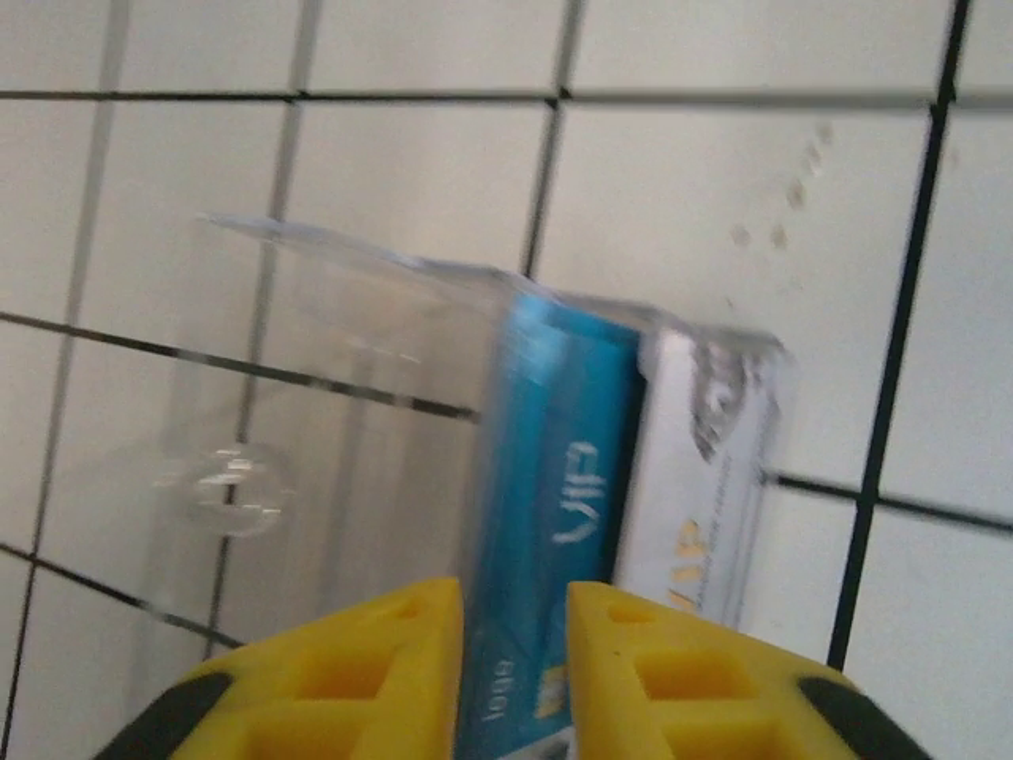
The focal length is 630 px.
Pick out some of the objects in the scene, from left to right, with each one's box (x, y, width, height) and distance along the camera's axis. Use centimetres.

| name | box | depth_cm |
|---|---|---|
| clear plastic container | [130, 215, 650, 497] | 21.2 |
| blue box | [457, 293, 186, 467] | 12.1 |
| white box | [614, 326, 176, 301] | 14.1 |

